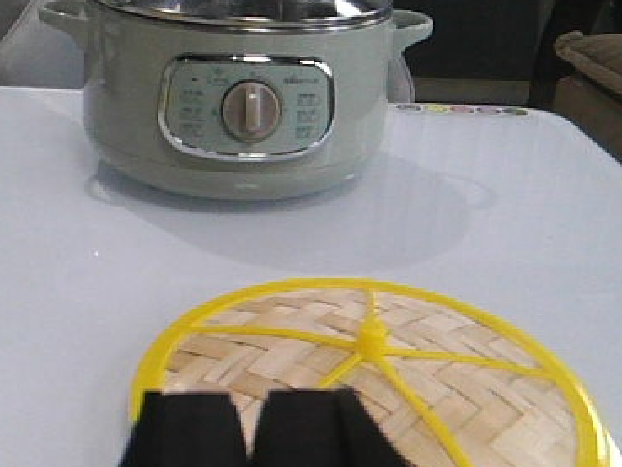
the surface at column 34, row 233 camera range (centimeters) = 55.8
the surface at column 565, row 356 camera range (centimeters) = 48.6
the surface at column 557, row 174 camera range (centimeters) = 75.0
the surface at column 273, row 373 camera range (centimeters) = 38.1
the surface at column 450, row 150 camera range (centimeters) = 78.5
